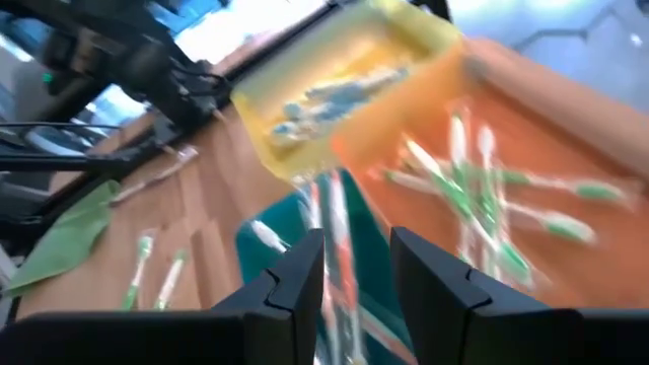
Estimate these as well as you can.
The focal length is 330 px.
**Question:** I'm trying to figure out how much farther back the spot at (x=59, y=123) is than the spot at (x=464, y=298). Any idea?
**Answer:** 74 centimetres

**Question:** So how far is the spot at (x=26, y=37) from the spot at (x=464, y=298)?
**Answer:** 398 centimetres

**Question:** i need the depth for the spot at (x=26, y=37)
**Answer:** 277 centimetres

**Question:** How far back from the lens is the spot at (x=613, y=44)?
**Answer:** 130 centimetres

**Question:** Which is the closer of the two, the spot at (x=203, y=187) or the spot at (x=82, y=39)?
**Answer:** the spot at (x=82, y=39)

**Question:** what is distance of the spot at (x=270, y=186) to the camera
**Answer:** 42 centimetres

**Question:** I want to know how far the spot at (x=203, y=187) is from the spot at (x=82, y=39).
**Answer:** 23 centimetres

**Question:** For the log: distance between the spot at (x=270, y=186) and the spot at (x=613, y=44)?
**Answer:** 160 centimetres

